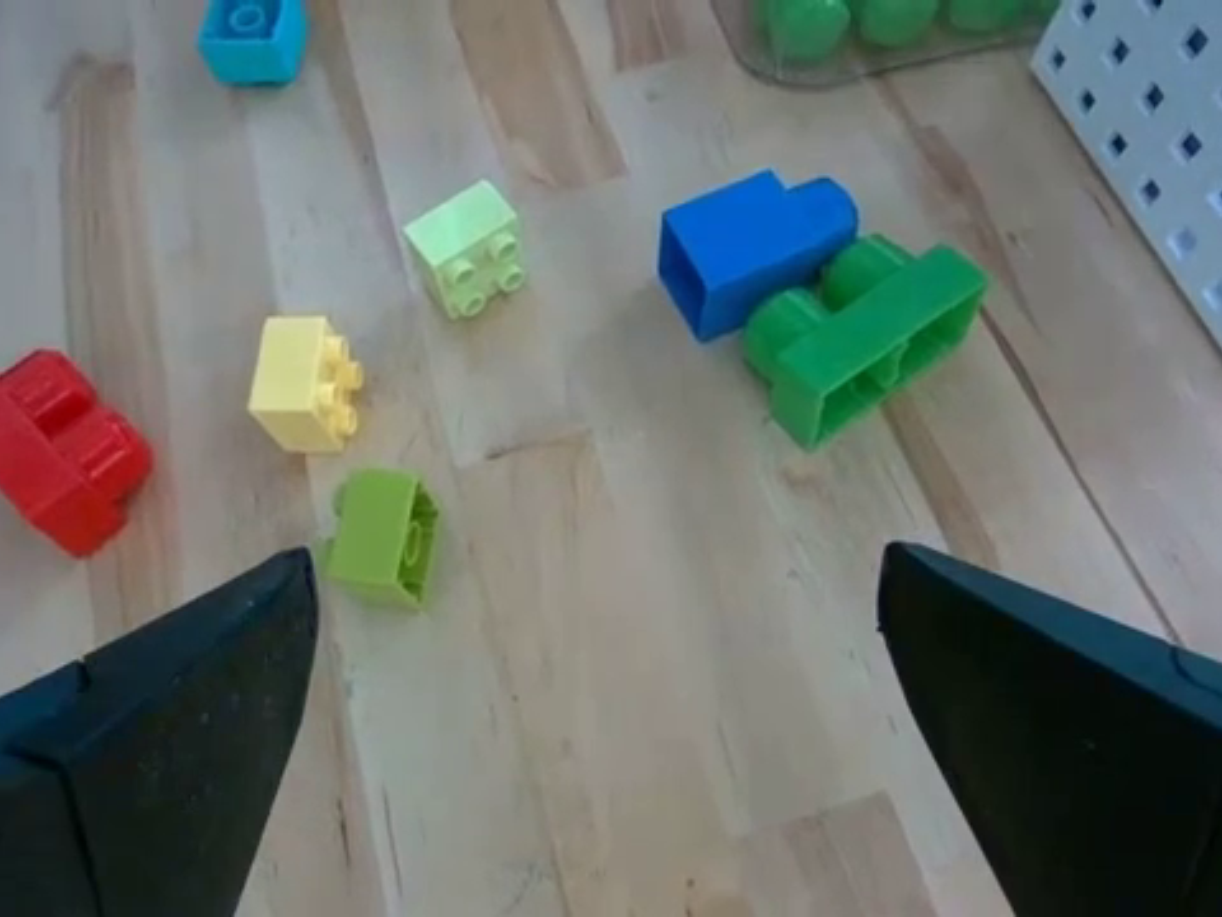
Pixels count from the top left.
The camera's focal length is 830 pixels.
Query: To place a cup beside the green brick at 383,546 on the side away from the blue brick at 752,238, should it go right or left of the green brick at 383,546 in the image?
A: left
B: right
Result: A
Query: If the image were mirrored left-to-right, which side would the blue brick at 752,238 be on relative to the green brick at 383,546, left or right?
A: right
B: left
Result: B
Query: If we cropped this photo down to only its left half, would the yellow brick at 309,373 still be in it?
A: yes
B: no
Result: A
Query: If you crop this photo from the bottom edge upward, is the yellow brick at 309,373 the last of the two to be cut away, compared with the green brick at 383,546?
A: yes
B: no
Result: A
